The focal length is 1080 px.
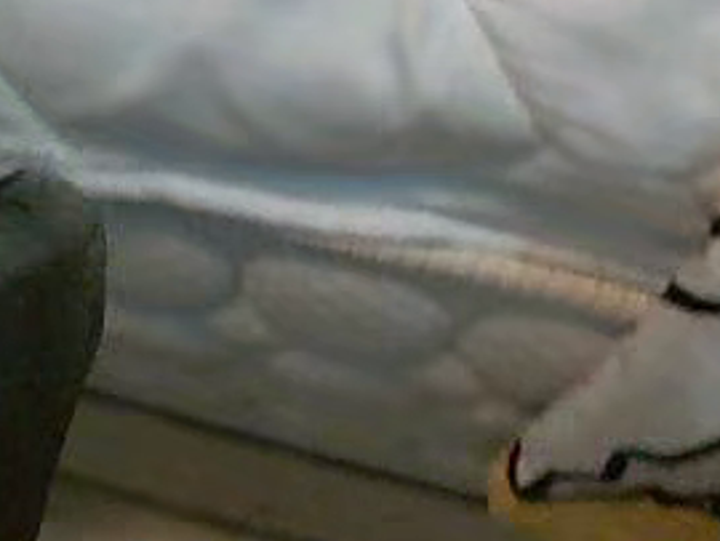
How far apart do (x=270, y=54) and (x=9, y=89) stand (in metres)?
0.070

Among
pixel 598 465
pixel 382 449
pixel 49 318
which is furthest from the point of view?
pixel 382 449

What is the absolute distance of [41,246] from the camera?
0.278 ft

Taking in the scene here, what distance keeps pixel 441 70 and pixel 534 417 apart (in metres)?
0.144

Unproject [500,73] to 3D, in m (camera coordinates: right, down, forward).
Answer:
(0.032, -0.046, 0.247)

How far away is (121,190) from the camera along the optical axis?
290 millimetres

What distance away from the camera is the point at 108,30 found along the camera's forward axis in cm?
25.6

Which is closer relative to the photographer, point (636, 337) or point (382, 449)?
point (636, 337)

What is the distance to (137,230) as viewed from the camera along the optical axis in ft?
1.028

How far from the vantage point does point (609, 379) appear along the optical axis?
30.1 cm

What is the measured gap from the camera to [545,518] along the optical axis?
1.197 ft

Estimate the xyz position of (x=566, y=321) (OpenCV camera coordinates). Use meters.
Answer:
(0.057, 0.014, 0.301)

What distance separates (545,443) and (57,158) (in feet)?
0.545

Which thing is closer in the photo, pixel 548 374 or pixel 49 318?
pixel 49 318

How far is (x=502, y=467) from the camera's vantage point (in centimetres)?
36.1

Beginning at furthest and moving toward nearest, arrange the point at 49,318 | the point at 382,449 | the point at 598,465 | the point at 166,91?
the point at 382,449
the point at 598,465
the point at 166,91
the point at 49,318

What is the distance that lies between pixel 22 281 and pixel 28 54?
0.201 meters

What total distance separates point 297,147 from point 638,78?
8.4 centimetres

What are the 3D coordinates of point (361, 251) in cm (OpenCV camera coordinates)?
(0.0, -0.5, 29.4)

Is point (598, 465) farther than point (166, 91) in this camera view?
Yes

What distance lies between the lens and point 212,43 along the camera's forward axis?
0.831 feet

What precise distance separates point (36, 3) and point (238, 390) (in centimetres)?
19.3

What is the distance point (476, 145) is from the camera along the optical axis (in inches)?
10.20
